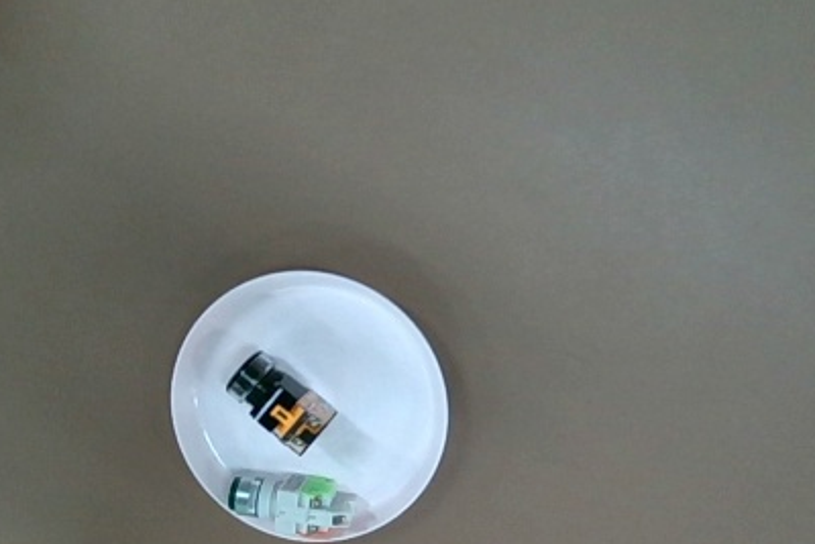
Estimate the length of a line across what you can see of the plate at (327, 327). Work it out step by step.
Physical size ≈ 18.2 cm
Edges: (172, 406), (447, 406)
Size in the image = 447 − 172 = 275 px
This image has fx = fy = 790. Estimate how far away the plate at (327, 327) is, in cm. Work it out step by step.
Depth = focal length × physical size ÷ size in the image = 790 × 18.2 ÷ 275 = 52.3 cm
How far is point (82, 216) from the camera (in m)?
0.512
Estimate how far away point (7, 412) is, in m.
0.550
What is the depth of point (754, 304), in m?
0.497
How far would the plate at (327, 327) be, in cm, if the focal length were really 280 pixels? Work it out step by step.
Depth = focal length × physical size ÷ size in the image = 280 × 18.2 ÷ 275 = 18.5 cm
